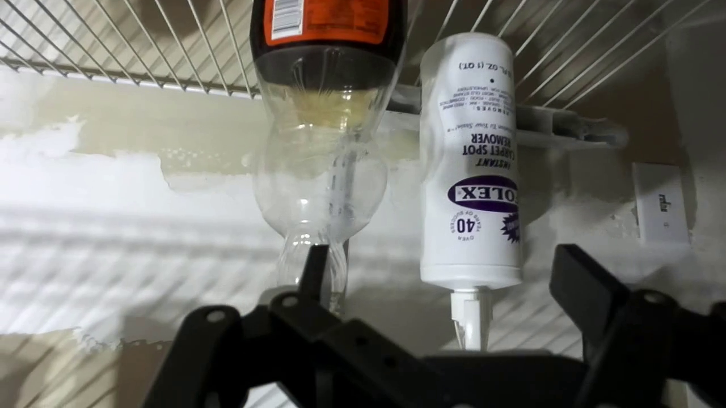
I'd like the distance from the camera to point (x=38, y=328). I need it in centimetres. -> 43.9 cm.
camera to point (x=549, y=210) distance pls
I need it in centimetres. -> 53.8 cm.
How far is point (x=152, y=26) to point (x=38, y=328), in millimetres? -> 372 mm.
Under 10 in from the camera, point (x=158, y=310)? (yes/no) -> No.
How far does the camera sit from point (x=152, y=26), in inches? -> 20.5 in.
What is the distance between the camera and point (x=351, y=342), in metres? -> 0.090 m.
